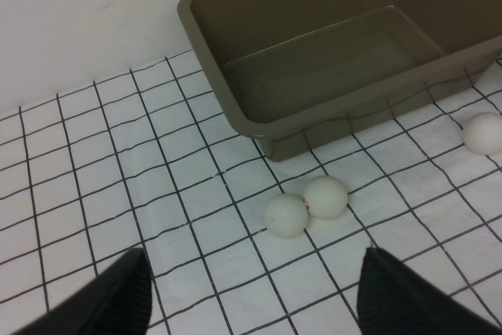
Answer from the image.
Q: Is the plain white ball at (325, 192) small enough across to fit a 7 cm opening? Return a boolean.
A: True
